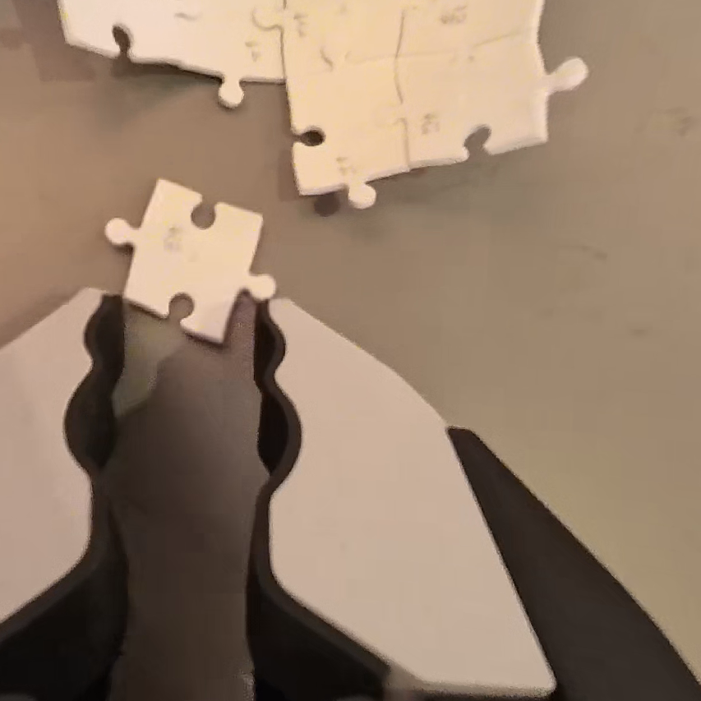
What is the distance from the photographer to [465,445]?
0.317ft

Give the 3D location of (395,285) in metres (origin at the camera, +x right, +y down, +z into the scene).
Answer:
(0.008, -0.014, 0.156)

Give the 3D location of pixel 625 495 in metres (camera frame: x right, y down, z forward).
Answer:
(0.056, 0.032, 0.163)

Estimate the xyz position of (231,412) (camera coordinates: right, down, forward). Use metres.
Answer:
(-0.027, 0.014, 0.141)

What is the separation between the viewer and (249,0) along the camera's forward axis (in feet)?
0.486

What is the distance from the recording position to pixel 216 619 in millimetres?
134

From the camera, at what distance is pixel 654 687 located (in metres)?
0.070

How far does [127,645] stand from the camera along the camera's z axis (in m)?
0.128

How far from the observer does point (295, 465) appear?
8.7 centimetres

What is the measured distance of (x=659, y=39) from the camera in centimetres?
18.2

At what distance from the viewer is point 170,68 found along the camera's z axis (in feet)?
0.489

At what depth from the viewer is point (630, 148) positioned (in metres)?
0.176
